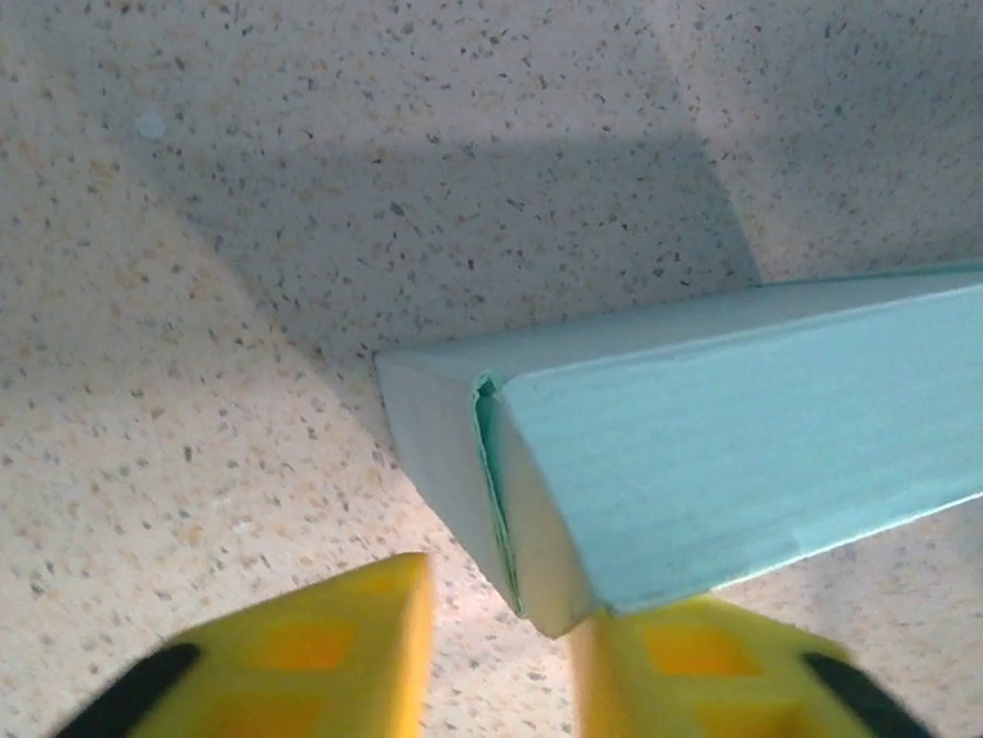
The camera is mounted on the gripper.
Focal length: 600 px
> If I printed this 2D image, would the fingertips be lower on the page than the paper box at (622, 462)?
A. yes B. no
A
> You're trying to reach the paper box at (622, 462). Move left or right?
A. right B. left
A
